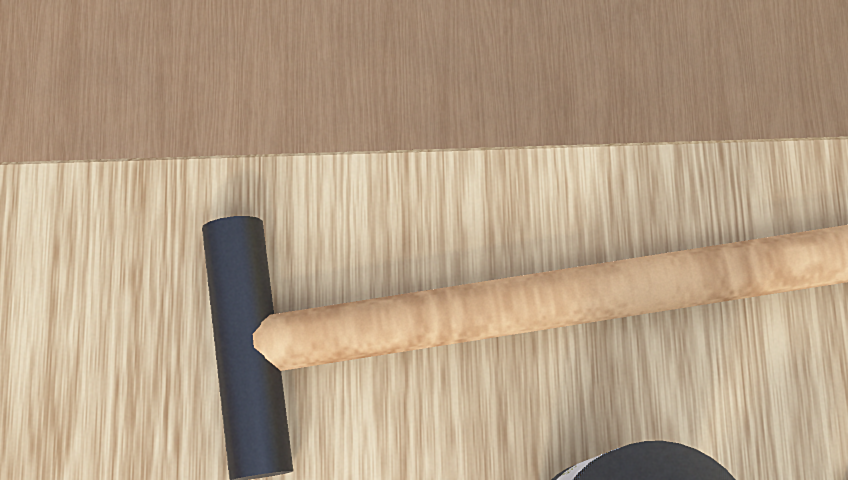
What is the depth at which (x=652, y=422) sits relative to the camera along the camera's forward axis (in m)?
0.479

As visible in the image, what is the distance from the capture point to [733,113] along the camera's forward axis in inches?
55.74

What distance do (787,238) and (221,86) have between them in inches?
42.13

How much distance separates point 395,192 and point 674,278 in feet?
0.428

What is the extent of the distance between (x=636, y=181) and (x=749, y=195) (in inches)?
2.01

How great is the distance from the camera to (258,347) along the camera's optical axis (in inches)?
18.33

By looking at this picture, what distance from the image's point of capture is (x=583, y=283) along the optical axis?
46.9 cm

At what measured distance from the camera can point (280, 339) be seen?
46.6 cm

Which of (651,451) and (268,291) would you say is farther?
(268,291)

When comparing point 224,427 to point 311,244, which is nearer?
point 224,427

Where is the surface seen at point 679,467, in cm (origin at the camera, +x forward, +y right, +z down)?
(31.5, 7.3, 6.5)

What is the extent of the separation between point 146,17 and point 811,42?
0.869 m

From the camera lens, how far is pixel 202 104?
1.435 meters

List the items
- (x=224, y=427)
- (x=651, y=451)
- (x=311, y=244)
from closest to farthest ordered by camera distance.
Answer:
(x=651, y=451)
(x=224, y=427)
(x=311, y=244)

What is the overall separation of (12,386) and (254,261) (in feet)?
0.402

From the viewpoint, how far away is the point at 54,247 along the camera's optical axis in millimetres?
504

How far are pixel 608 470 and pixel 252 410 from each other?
0.179m

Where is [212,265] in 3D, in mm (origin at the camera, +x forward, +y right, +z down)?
(477, -91, 11)

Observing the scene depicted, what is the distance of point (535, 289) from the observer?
1.538ft

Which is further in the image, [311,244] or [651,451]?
[311,244]

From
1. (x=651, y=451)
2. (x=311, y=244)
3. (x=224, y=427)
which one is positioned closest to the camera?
(x=651, y=451)

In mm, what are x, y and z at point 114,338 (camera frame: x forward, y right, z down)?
(493, -138, 44)

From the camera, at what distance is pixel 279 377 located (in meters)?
0.472
